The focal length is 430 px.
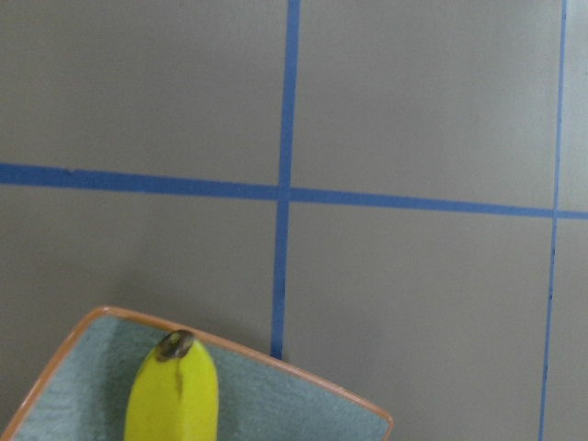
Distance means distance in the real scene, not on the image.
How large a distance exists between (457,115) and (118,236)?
0.326 meters

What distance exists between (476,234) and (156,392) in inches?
14.33

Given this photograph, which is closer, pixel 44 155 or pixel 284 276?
pixel 44 155

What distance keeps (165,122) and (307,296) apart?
15.7cm

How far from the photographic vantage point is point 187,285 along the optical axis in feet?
0.868

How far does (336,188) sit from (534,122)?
1.004 ft

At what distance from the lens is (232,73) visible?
0.900 ft

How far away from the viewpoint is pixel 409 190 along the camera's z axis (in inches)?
14.78

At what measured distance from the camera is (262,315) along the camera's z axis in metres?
0.296

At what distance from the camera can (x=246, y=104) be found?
0.281 m

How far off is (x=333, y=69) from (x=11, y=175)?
0.222m

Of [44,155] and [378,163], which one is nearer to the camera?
[44,155]

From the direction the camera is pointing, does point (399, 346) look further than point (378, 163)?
Yes

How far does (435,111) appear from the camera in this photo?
389mm

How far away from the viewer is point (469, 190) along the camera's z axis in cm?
42.6

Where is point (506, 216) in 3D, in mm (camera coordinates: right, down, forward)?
(233, -6, 467)

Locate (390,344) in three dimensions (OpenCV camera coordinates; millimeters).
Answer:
(85, 107, 372)

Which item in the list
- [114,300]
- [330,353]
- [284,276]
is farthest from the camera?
[330,353]

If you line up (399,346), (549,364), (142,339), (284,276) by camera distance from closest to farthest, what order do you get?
1. (142,339)
2. (284,276)
3. (399,346)
4. (549,364)

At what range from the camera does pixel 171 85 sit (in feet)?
0.829

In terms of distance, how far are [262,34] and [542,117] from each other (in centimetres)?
38.1

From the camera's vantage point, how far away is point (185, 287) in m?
0.264

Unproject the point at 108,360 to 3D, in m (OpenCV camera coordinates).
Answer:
(-0.080, 0.060, 0.184)
